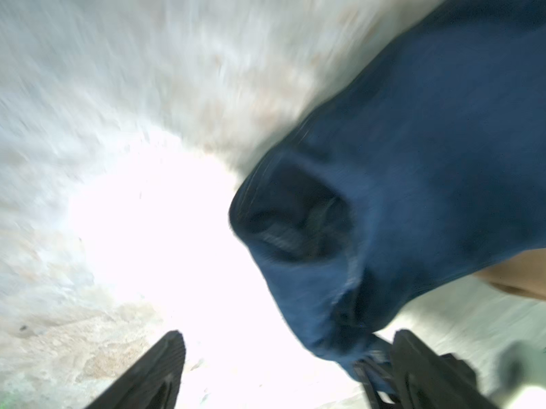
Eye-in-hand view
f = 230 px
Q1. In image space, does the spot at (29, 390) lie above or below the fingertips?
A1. In the photo, the spot at (29, 390) is below the fingertips.

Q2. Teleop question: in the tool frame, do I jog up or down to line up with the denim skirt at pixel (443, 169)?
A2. Go up.

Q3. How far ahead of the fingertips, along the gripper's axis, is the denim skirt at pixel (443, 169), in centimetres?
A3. 12.5 cm.

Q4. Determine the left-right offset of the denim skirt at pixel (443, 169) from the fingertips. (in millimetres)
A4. Close to 132 mm right.

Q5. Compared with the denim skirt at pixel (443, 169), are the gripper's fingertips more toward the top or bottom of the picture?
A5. The gripper's fingertips are closer to the bottom edge than the denim skirt at pixel (443, 169).

